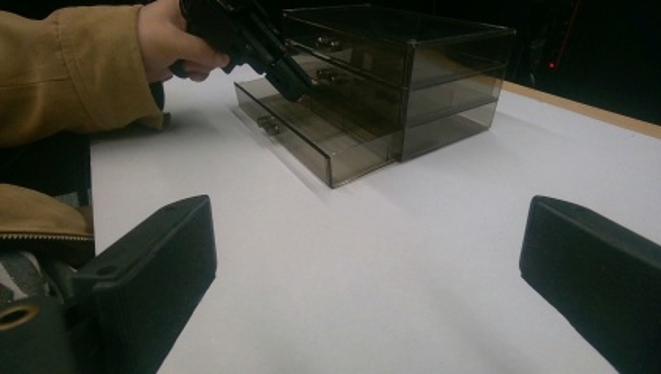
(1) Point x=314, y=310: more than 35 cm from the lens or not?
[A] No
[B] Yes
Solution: A
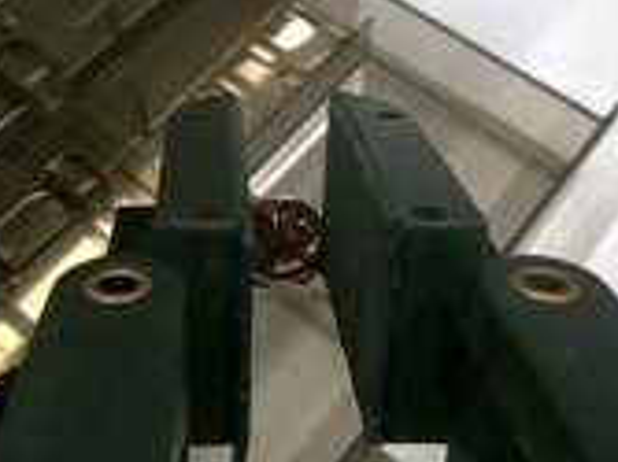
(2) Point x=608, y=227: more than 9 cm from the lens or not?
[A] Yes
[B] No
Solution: A
